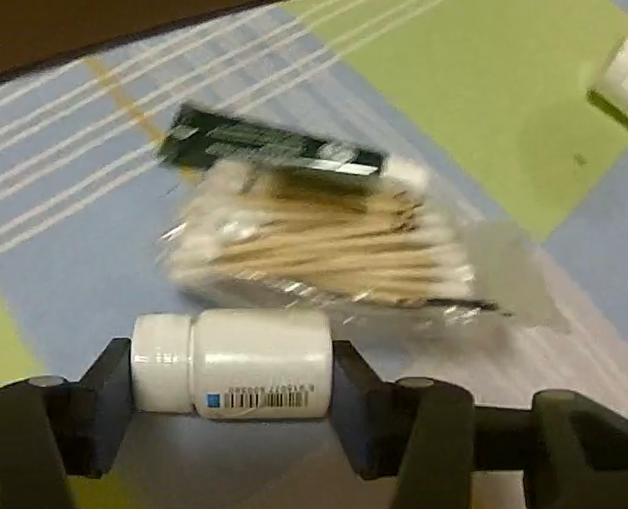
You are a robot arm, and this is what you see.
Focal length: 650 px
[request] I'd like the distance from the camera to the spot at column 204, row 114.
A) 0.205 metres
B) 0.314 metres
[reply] A)
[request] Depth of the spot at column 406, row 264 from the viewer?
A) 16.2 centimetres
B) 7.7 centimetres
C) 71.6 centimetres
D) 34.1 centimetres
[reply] A)
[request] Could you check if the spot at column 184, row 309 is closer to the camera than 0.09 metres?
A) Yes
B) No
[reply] B)
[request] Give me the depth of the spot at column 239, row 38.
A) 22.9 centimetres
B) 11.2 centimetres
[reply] A)
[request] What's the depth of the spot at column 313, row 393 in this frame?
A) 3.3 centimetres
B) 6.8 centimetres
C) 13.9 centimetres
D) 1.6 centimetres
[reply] C)
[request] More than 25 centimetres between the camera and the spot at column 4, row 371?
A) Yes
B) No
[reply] B)
